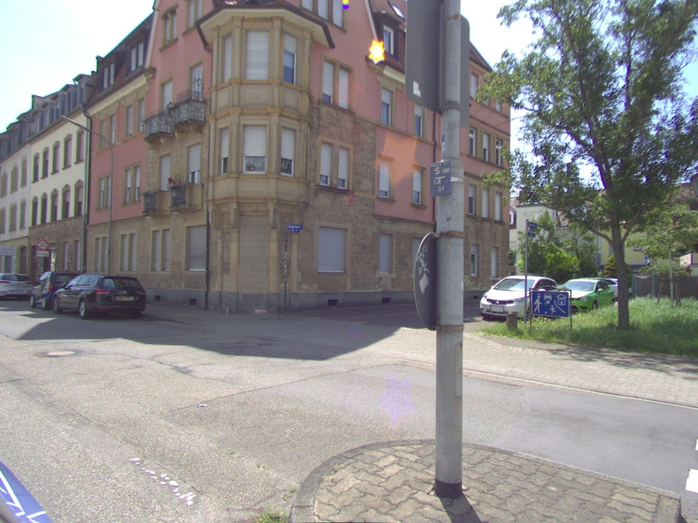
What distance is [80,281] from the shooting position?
14958mm

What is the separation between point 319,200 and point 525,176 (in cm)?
764

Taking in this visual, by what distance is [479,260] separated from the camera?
25.5 meters

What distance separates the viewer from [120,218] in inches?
904

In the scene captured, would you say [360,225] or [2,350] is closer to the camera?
[2,350]

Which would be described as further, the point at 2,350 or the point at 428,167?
the point at 428,167

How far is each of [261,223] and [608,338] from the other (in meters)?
11.4

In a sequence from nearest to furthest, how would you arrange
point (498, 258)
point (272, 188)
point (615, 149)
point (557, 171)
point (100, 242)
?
1. point (615, 149)
2. point (557, 171)
3. point (272, 188)
4. point (100, 242)
5. point (498, 258)

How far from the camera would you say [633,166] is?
467 inches

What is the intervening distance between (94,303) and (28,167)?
28338 millimetres

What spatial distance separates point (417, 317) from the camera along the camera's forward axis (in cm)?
1520

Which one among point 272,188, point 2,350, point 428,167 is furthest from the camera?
point 428,167

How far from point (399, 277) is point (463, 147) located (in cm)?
1816

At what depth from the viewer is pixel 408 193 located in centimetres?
2128

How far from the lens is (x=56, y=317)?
1426cm

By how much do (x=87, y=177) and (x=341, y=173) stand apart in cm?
1706

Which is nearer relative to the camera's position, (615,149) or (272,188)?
(615,149)

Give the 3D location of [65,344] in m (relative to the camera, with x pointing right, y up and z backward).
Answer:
(-5.59, -1.59, -8.55)

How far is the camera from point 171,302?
61.6 ft

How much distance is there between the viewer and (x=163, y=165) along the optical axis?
20222mm

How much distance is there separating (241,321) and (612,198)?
12143 millimetres

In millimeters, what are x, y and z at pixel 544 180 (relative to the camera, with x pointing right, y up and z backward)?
(5717, 2294, -12732)

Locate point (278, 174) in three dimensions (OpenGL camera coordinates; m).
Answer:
(-2.52, 3.03, -15.47)
